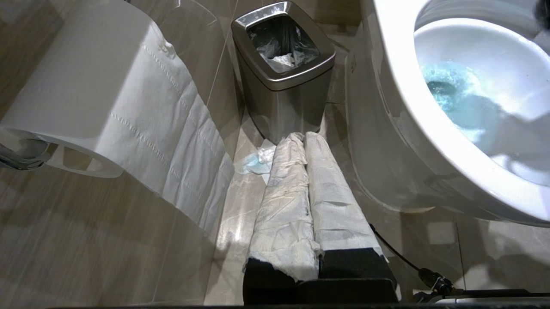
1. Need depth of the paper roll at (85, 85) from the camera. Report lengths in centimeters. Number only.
15.7
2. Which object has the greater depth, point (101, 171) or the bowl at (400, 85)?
bowl at (400, 85)
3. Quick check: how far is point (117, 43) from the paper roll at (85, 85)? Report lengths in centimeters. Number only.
3.7
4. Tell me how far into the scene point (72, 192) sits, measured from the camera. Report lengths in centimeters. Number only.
25.2
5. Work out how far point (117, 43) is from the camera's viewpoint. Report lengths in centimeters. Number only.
17.4
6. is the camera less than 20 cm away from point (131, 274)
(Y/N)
N
